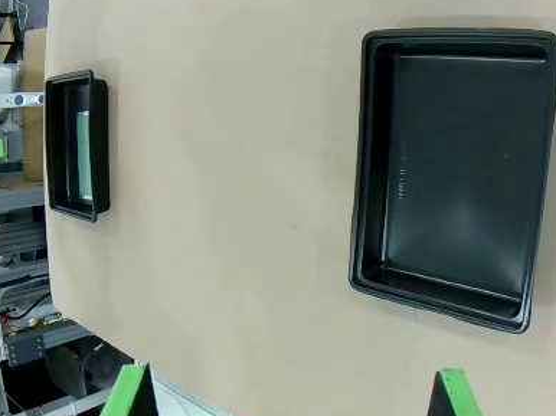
Operator: Which has the lower depth value, point 378,51 or point 192,189?
Robot: point 378,51
Operator: Distance of point 288,386 from the lens (m)? Leave out the unit.
Robot: 0.475
Operator: Looking from the camera, how much further away is point 2,39 than point 79,377 (m)? Leave out the unit.
Robot: 0.579
Operator: Depth reading at point 51,174 (m)? Leave out the unit.
Robot: 0.688
Operator: Let me check the distance from point 79,377 to point 51,174. [m] Leave out the unit.
Robot: 1.869
Operator: Under 0.3 m from the camera, point 68,295? Yes or no?
Robot: no
